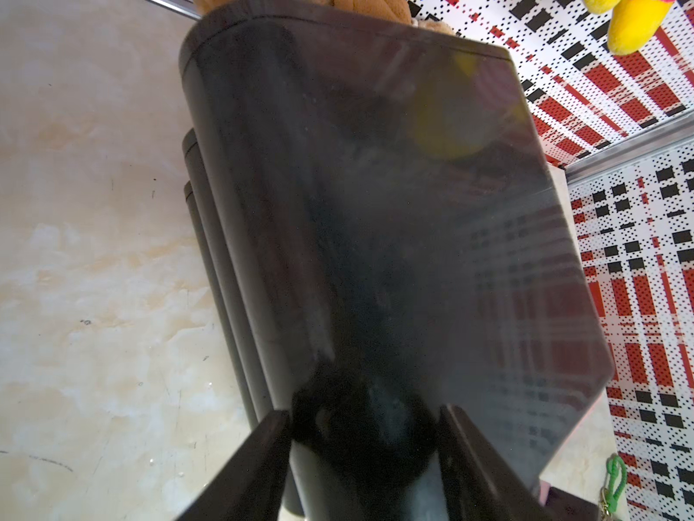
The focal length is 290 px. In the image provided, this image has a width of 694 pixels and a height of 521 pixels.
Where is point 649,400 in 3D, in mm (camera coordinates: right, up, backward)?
(548, -238, -505)

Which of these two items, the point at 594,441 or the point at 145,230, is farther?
the point at 594,441

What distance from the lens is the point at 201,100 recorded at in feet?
0.363

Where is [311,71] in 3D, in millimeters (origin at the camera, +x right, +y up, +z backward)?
(-13, 67, -110)

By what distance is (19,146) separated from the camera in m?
0.205

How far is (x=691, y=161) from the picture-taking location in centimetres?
46.3

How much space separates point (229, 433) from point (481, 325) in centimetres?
20.7

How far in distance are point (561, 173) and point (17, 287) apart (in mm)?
776

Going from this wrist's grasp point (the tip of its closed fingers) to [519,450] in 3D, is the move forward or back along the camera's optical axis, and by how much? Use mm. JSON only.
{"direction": "forward", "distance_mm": 20}

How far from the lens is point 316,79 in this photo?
0.111 meters

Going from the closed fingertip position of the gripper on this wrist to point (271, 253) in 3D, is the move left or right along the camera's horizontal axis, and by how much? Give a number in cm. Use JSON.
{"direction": "left", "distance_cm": 3.0}

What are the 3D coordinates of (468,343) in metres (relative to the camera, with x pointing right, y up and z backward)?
(0.049, -0.031, -0.116)

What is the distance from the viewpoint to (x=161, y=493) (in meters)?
0.205

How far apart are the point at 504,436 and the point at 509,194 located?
0.110 metres

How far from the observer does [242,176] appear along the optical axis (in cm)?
10.4

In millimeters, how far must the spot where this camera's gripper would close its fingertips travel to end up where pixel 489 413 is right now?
54

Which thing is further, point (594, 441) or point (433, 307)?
point (594, 441)

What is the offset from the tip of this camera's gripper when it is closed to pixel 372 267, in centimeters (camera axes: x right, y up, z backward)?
(0.5, 4.7, -0.6)

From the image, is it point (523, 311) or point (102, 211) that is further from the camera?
point (102, 211)

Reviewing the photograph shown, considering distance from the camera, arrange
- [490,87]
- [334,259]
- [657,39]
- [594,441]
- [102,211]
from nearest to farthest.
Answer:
[334,259] < [490,87] < [102,211] < [657,39] < [594,441]

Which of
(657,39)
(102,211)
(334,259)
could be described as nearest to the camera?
(334,259)

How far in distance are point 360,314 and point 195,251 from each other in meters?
0.196

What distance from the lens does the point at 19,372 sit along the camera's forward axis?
0.611 ft

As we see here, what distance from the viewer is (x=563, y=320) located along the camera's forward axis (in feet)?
0.506

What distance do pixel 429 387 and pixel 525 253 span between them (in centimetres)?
9.4

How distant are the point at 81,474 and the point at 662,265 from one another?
798 mm

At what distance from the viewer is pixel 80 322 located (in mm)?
203
